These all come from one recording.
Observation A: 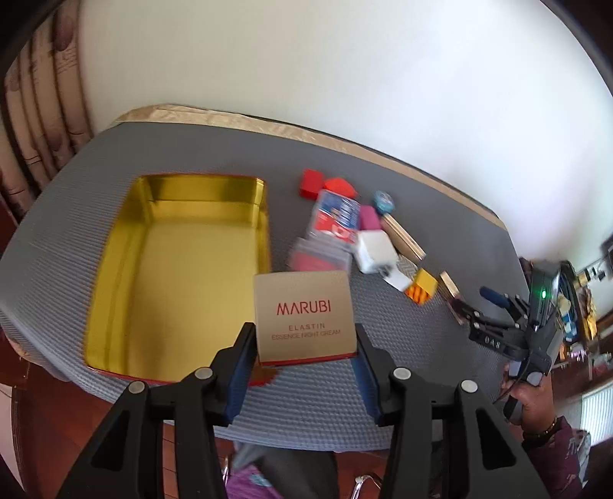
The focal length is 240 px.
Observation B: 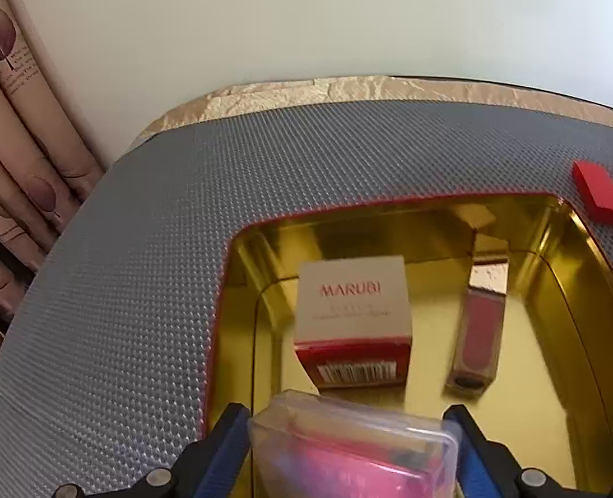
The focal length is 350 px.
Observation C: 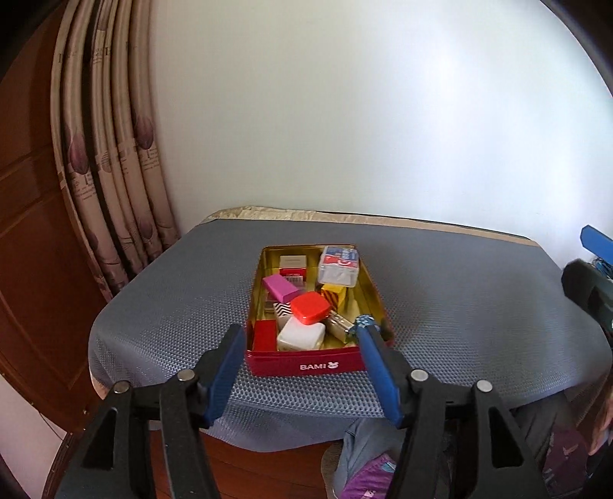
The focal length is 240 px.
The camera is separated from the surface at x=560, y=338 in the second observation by 0.140 m.
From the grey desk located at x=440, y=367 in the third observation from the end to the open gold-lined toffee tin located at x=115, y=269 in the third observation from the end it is 0.430 m.
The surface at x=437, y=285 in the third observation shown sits 0.402 m from the camera.
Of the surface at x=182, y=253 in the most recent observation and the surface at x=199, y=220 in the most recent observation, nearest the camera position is the surface at x=182, y=253 in the most recent observation.
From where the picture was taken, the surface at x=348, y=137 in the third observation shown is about 0.602 m away.
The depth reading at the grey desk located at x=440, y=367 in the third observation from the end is 0.269 m.
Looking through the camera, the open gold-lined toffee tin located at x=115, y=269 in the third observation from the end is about 0.197 m away.
